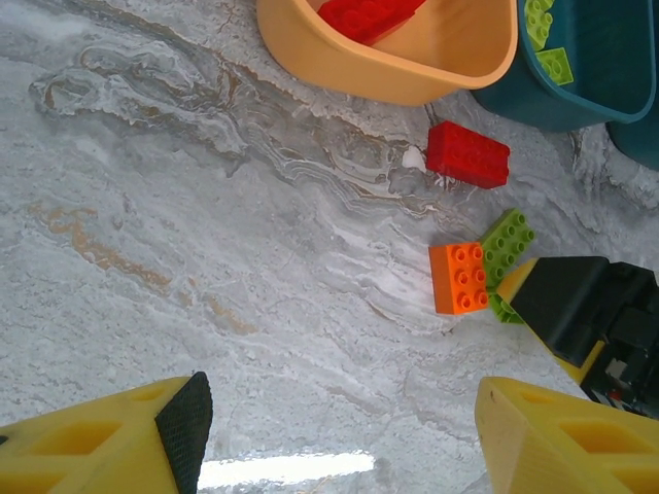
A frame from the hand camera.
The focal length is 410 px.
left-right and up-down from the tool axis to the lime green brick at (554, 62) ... Right by 18.9 centimeters / up by 6.7 centimeters.
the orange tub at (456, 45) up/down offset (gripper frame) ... Up by 7.8 centimeters.
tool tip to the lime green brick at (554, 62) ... 37.9 centimeters.
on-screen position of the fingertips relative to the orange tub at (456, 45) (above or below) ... Below.
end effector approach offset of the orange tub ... 25.5 centimeters.
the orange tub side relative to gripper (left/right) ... Right.
